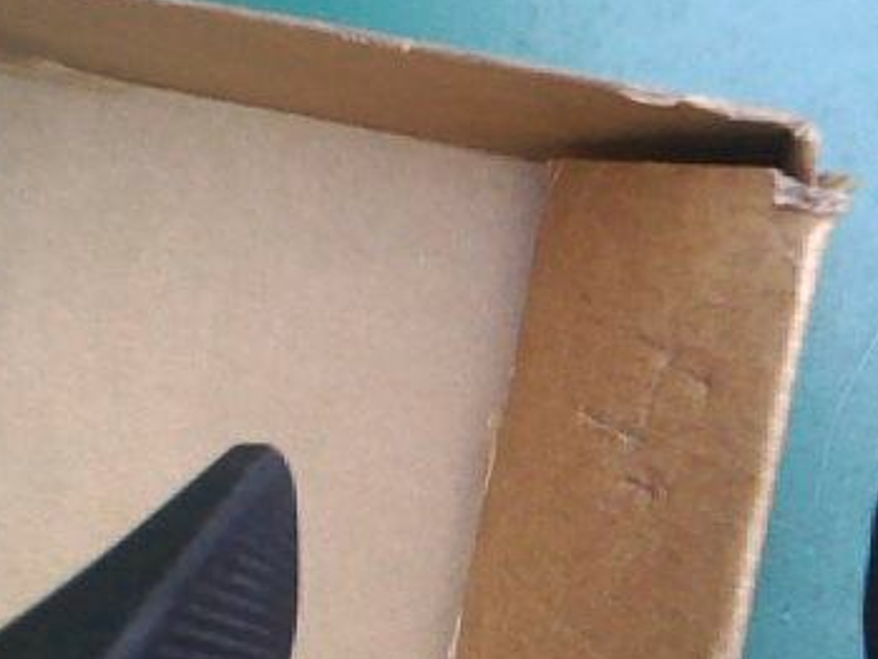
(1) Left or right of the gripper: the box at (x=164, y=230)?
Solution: left
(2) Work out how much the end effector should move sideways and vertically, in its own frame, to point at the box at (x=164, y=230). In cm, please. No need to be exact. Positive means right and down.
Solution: [-10, 4]
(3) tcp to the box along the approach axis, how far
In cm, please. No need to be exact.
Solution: 19
